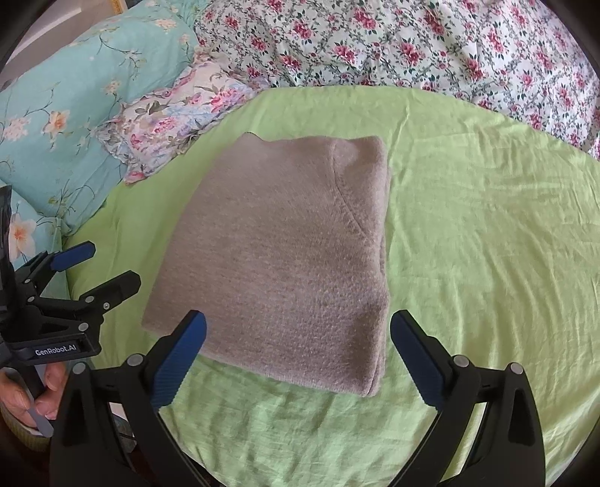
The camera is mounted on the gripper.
The scene depth at the green bed sheet near x=488, y=240 is 0.199 m.
When the point at x=284, y=361 and the point at x=302, y=243 are compared by camera distance, the farther is the point at x=302, y=243.
From the lens, the point at x=395, y=411 is about 0.134 m away.
From the look of it, the point at x=149, y=135 is 0.428 m from the camera.
